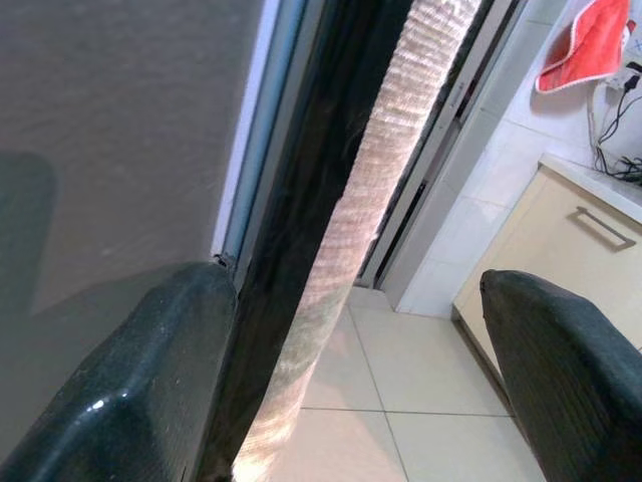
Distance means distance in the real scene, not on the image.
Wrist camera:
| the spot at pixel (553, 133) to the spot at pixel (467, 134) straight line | 0.22m |
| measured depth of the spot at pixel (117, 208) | 0.09m |
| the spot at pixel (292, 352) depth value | 0.12m |
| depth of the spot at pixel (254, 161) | 0.09m |
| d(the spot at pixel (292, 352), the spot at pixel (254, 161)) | 0.06m |
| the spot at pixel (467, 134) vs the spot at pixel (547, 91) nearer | The spot at pixel (547, 91) |
